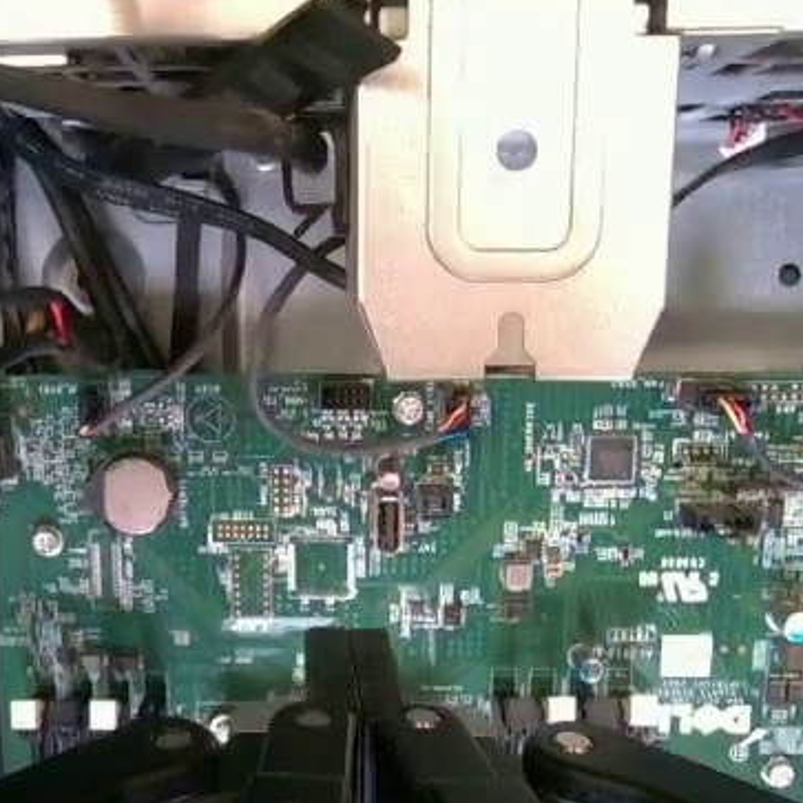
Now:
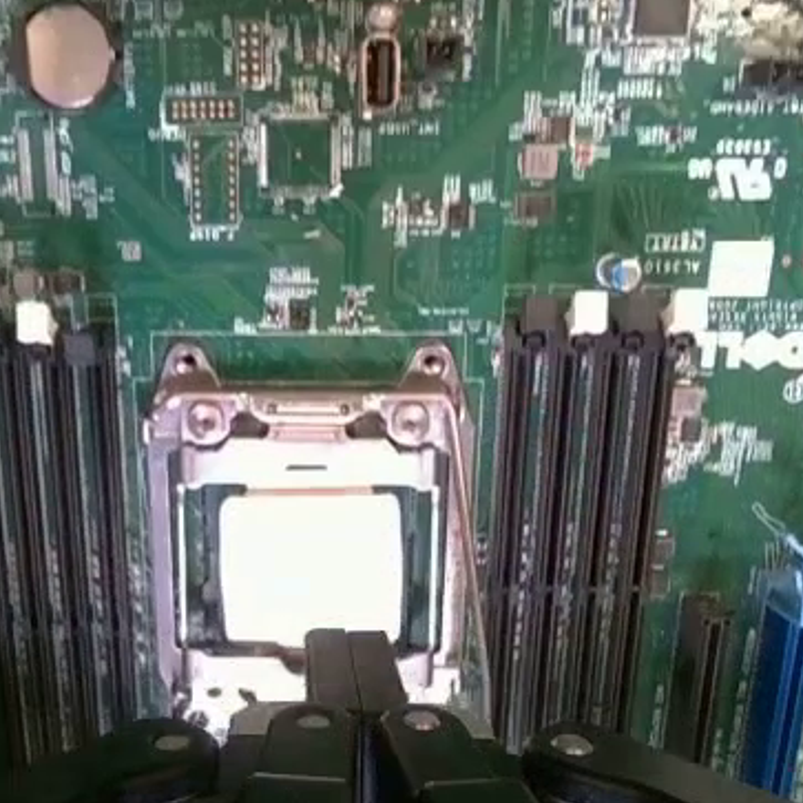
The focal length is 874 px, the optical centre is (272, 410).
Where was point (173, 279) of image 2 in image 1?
[216, 661]
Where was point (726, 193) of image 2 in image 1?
[671, 597]
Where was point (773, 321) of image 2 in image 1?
[716, 697]
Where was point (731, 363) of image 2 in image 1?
[683, 729]
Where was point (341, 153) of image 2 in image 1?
[356, 566]
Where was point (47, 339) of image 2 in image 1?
[114, 727]
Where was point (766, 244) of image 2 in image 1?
[706, 636]
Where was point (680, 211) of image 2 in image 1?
[634, 610]
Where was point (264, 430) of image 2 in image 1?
hidden
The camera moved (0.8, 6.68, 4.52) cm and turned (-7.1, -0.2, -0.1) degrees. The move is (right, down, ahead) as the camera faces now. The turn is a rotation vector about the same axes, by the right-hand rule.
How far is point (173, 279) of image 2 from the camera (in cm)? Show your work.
Match in image 1: (216, 661)
Lens distortion: small
Without the rotation = (216, 661) rotated by (7.1, 0.2, 0.1) degrees = (220, 547)
Parallax in y = 547 − 279 = 268 px
Pixels from centre = 547 − 410 = 137 px
Depth = (focal length × move down − pixels from centre × move ahead) / parallax = (874 × 6.68 − 137 × 4.52) / 268 = (5838.32 − 619.24) / 268 = 5219.08 / 268 = 19.5 cm
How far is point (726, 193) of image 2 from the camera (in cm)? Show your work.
Match in image 1: (671, 597)
Lens distortion: small
Without the rotation = (671, 597) rotated by (7.1, 0.2, 0.1) degrees = (667, 487)
Parallax in y = 487 − 193 = 294 px
Pixels from centre = 487 − 410 = 77 px
Depth = (focal length × move down − pixels from centre × move ahead) / parallax = (874 × 6.68 − 77 × 4.52) / 294 = (5838.32 − 348.04) / 294 = 5490.28 / 294 = 18.7 cm
